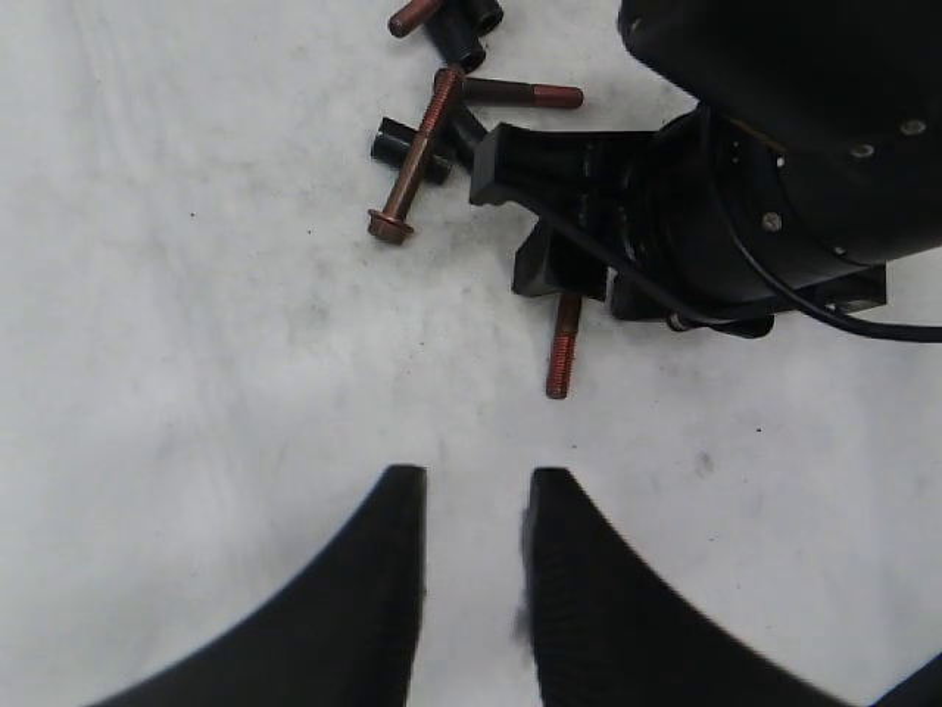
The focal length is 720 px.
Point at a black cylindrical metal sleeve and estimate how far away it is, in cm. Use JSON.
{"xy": [452, 36], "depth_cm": 32.7}
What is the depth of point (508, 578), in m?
0.28
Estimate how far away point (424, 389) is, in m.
0.29
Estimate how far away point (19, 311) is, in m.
0.25
